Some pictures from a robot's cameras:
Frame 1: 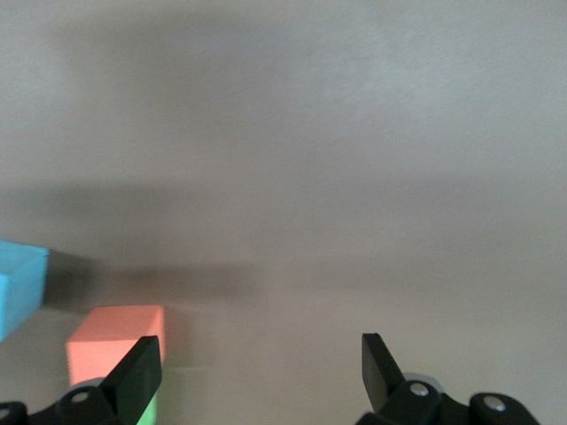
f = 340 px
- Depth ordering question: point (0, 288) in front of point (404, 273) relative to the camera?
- Yes
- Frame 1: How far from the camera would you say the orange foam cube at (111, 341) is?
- 27.0 centimetres
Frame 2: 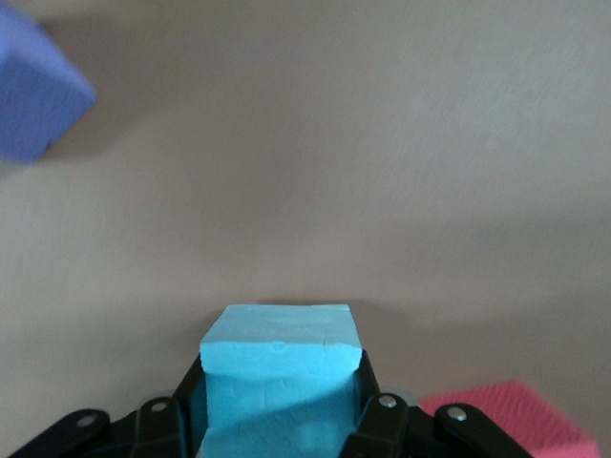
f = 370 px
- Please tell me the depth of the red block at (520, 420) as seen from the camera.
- 17.0 centimetres
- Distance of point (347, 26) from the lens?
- 20.8 centimetres
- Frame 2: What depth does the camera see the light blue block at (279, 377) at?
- 13.2 centimetres
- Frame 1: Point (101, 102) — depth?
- 28.6 centimetres
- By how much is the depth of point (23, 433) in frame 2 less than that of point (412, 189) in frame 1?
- 11.6 centimetres
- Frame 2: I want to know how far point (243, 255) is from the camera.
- 21.4 centimetres
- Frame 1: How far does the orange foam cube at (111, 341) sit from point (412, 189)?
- 30.0 centimetres
